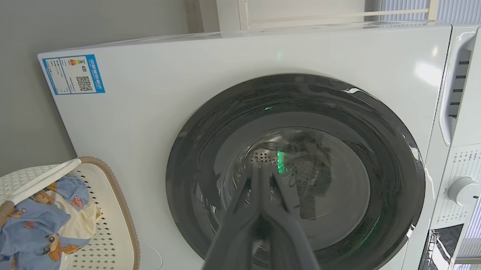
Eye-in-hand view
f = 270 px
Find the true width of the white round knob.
0.048 meters.
